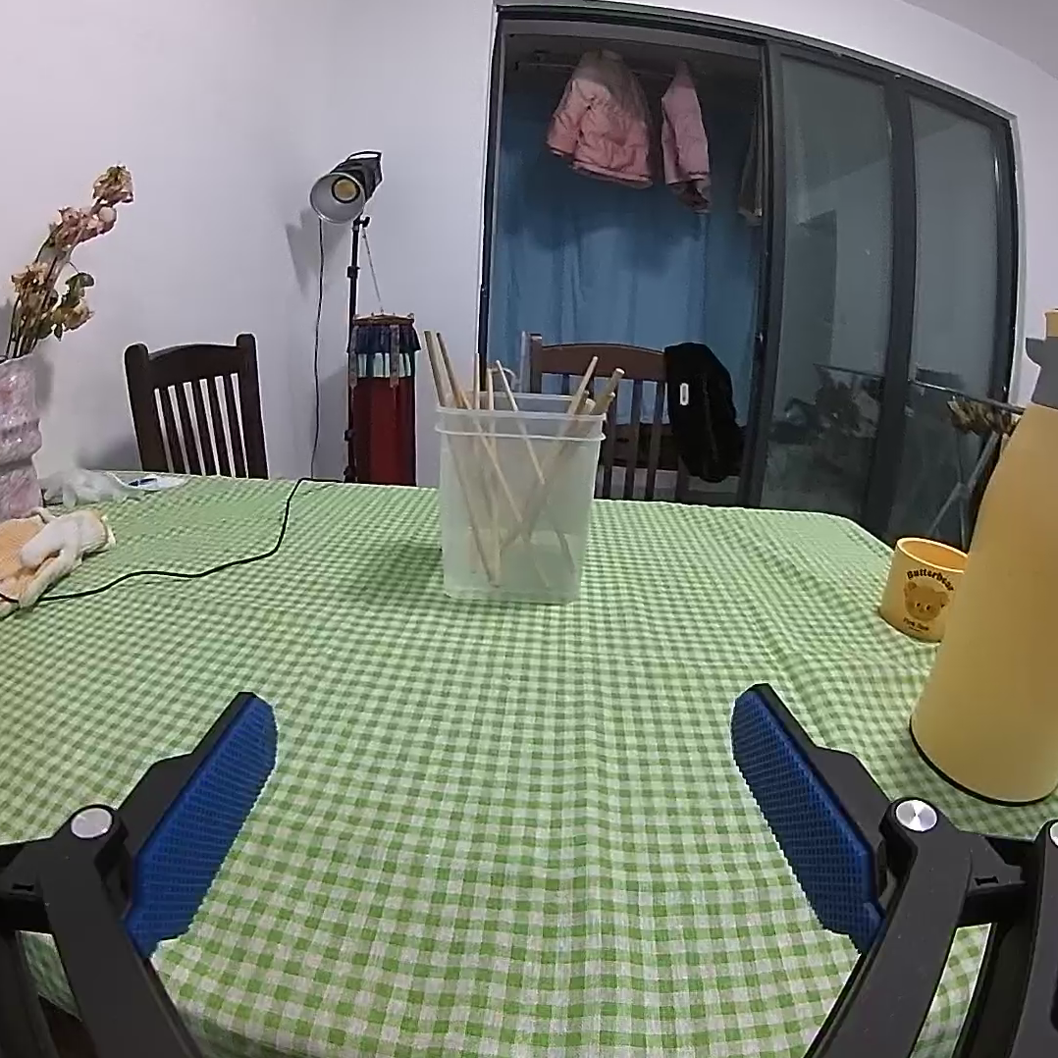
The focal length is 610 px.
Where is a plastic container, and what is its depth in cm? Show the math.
Position in the image: (517, 474)
Opposite edges: (509, 599), (520, 411)
Apparent size = √((520 - 509)² + (599 - 411)²) = 188 px
Physical size ≈ 17.4 cm
Distance = focal length · physical size / apparent size = 610 · 17.4 / 188 = 56.5 cm
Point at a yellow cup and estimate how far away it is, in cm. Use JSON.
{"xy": [926, 571], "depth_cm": 47.9}
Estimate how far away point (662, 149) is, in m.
2.34
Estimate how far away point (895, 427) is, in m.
2.11
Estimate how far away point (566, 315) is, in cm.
326.3
